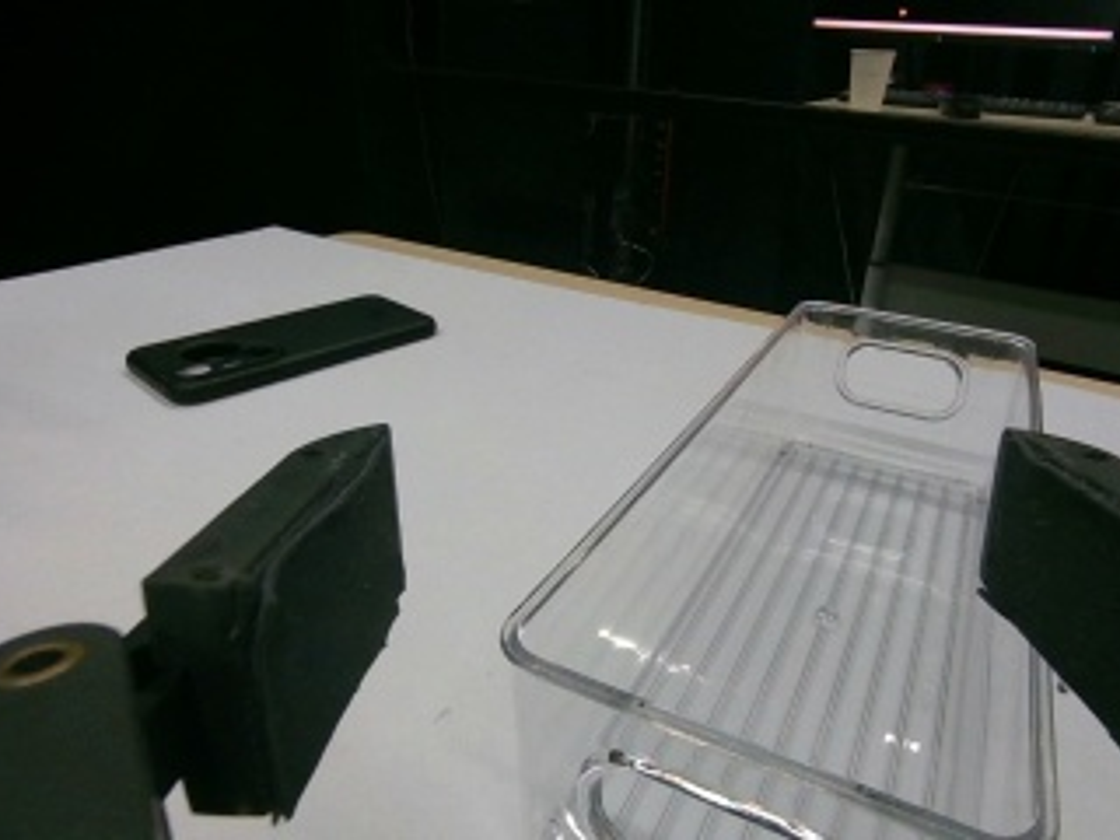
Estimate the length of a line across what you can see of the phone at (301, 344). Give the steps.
Physical span ≈ 16.4 cm
Opposite edges: (142, 381), (428, 315)
Span in the image = sqrt((428 - 142)^2 + (381 - 315)^2) = 294 px
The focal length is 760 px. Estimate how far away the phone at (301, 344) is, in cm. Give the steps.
Distance from the camera = focal length * physical span / span in the image = 760 * 16.4 / 294 = 42.4 cm
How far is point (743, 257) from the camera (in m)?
2.059
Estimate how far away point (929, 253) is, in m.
1.829
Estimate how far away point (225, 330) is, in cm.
45.4
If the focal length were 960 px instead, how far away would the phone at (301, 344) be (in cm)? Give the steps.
Distance from the camera = focal length * physical span / span in the image = 960 * 16.4 / 294 = 53.6 cm
